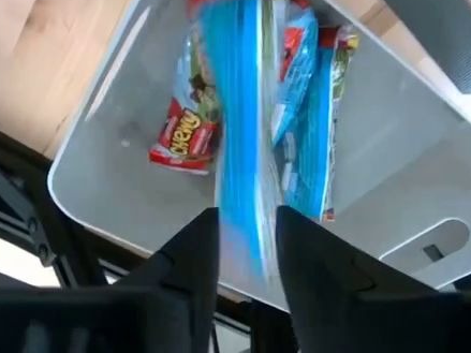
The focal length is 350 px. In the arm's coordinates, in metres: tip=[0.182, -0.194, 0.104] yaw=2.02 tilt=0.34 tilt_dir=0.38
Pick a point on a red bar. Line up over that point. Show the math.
Red bar: pixel (187, 138)
Spot straight below the gripper: (241, 69)
Offset right in the image ≈ -0.032 m
Offset up in the image ≈ -0.037 m
Image right, in the arm's axes = (cos(yaw), sin(yaw)) = (cos(2.02), sin(2.02)) = (-0.434, 0.901)
Image up, in the arm's axes = (-sin(yaw), cos(yaw)) = (-0.901, -0.434)
Move = offset right × image right + offset up × image up = -0.032 × (-0.434, 0.901) + (-0.037) × (-0.901, -0.434) = (0.047, -0.013) m
Target = tip + move = (0.182, -0.194) + (0.047, -0.013) = (0.229, -0.207) m
Length of the move = √(0.047² + (-0.013)²) = 0.049 m
Lined up to begin with (within 0.02 m)? 0.049 ≥ 0.02, so no
